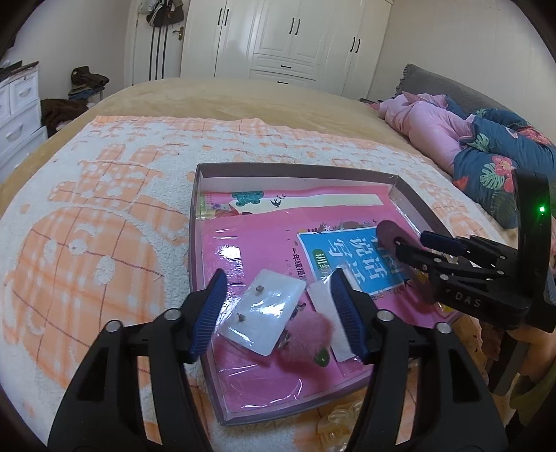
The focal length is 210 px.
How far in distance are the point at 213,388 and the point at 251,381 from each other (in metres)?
0.038

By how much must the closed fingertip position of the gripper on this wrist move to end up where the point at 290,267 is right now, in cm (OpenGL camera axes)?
(1.2, -0.5, -5.5)

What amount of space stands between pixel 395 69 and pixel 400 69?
9.3 cm

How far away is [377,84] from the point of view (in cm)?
213.6

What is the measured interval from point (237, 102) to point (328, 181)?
1.650ft

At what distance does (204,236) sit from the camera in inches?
7.49

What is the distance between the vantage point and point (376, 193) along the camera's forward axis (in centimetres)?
30.8

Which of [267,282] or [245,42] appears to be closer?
[267,282]

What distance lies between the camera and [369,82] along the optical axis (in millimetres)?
2217

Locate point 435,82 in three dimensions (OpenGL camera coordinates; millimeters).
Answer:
(1382, 1223, -1184)

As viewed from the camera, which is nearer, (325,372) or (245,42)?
(325,372)

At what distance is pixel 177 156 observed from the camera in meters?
0.286

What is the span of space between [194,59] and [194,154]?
2335 mm

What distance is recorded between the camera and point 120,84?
1.875 meters

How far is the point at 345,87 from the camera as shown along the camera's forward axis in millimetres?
2254

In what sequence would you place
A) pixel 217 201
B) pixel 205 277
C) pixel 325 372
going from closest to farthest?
1. pixel 325 372
2. pixel 205 277
3. pixel 217 201

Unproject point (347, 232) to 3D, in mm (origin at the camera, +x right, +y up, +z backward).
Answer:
(79, -12, -234)

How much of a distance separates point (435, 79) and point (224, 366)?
2253 millimetres

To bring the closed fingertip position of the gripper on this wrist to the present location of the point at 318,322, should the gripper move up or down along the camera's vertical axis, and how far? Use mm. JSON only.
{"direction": "down", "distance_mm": 28}

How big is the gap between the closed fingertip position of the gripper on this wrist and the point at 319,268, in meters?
0.070

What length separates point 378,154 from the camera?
477 mm

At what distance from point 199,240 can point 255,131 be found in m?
0.300

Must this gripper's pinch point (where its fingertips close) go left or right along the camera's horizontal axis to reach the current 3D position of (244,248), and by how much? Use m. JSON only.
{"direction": "left", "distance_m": 0.029}

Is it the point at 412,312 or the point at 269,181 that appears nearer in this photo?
the point at 412,312

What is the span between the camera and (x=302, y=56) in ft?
6.329

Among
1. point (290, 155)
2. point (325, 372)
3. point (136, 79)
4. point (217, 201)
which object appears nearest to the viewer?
point (325, 372)

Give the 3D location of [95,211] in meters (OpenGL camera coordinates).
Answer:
(-0.204, 0.012, -0.175)
